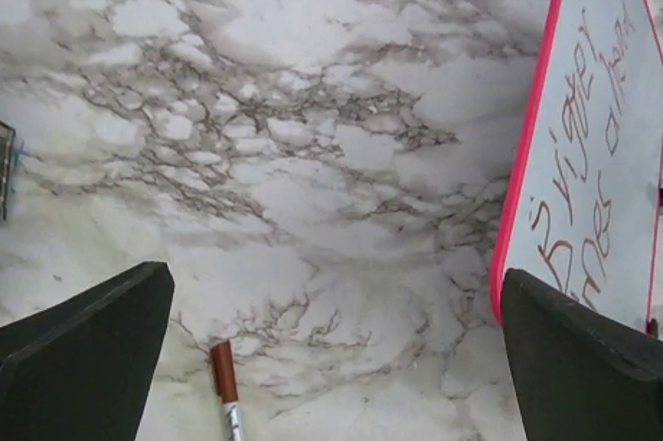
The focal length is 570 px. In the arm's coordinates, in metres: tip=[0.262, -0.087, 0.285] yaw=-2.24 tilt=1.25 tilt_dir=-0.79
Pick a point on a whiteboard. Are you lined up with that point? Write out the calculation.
Whiteboard: pixel (601, 134)
Going straight down, the gripper lands at: (200, 369)
Error right in the image ≈ 0.268 m
Error up in the image ≈ 0.172 m
Image right, in the arm's axes = (cos(yaw), sin(yaw)) = (cos(-2.24), sin(-2.24)) = (-0.620, -0.784)
Image up, in the arm's axes = (-sin(yaw), cos(yaw)) = (0.784, -0.620)
Move = error right · image right + error up · image up = 0.268 · (-0.620, -0.784) + 0.172 · (0.784, -0.620) = (-0.031, -0.317) m
New position = tip + move = (0.262, -0.087) + (-0.031, -0.317) = (0.231, -0.404) m
Length of the move = √((-0.031)² + (-0.317)²) = 0.319 m
Lined up (within 0.02 m)? 0.319 ≥ 0.02, so no
